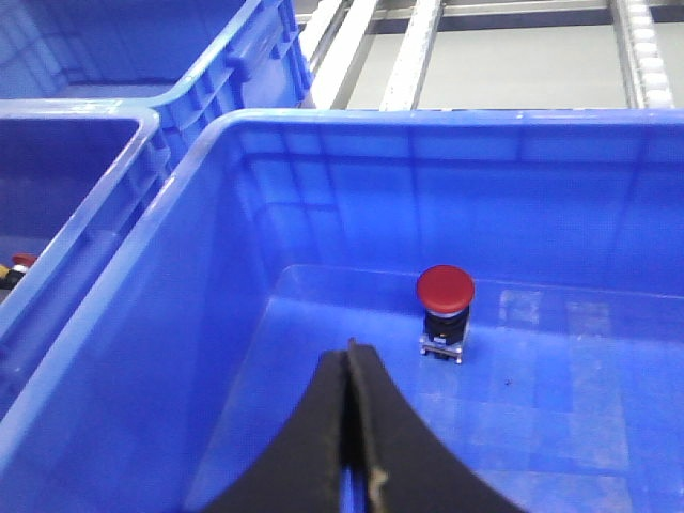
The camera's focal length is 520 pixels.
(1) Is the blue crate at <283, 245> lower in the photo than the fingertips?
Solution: No.
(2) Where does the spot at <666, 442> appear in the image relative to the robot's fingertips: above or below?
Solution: Below.
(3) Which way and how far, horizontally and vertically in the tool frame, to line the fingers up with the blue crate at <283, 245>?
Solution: 0.050 m left, 0.089 m down.
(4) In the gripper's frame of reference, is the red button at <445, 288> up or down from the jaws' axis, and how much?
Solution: 0.078 m down.
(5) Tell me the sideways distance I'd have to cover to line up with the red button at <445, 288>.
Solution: 0.068 m right.
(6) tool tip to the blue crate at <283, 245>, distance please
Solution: Approx. 0.344 m.
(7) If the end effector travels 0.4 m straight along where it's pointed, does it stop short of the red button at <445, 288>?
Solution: No.
